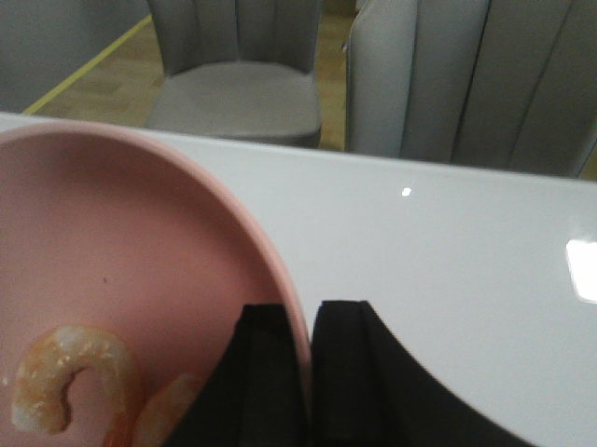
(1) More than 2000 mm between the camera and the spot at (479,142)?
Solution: nope
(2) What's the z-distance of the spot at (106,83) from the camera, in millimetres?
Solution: 2363 mm
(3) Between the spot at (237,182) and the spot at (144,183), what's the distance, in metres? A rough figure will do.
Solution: 0.39 m
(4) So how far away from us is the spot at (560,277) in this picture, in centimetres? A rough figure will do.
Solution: 42 cm
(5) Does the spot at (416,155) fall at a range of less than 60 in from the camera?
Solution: yep
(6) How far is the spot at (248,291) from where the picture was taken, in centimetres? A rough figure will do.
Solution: 14 cm
